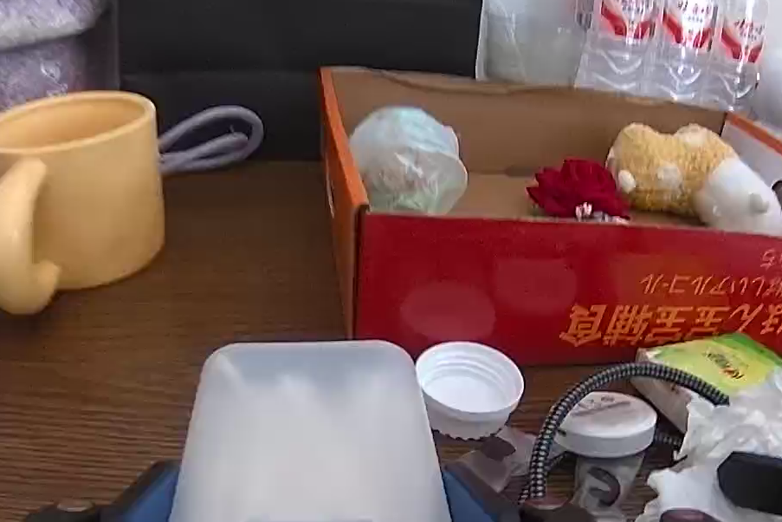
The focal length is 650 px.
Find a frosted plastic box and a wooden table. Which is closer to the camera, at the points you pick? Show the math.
Frosted plastic box: pixel (305, 499), depth ≈ 12.5 cm
Wooden table: pixel (57, 388), depth ≈ 24.7 cm
Depths: 12.5 < 24.7
Closer: frosted plastic box
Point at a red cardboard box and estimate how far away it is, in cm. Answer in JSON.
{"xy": [576, 290], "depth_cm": 24.3}
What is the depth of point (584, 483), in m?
0.200
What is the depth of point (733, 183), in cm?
35.5
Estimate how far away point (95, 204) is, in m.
0.289
